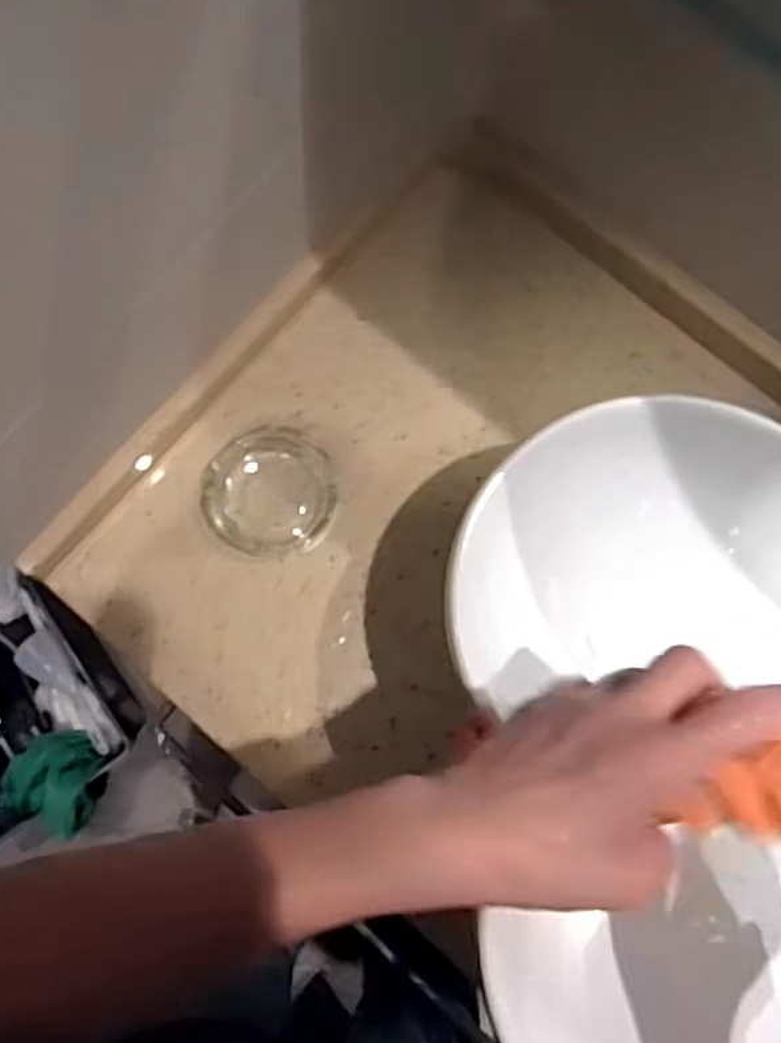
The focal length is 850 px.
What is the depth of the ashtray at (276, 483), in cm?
68.6
